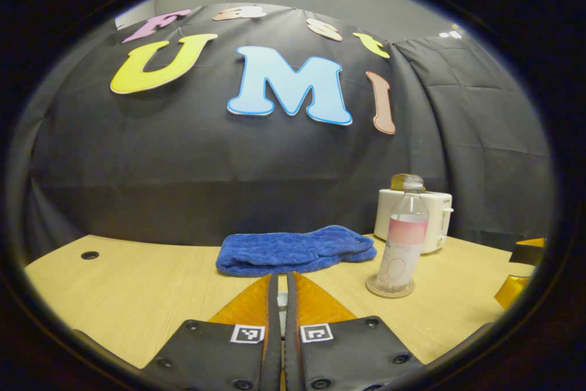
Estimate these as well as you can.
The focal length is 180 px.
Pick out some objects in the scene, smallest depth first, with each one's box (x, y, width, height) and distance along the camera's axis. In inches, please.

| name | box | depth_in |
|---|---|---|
| clear plastic bottle | [366, 175, 63, 122] | 8.3 |
| blue towel | [216, 225, 161, 52] | 13.3 |
| blue letter M | [227, 46, 125, 79] | 17.3 |
| brown letter I | [366, 72, 30, 63] | 22.5 |

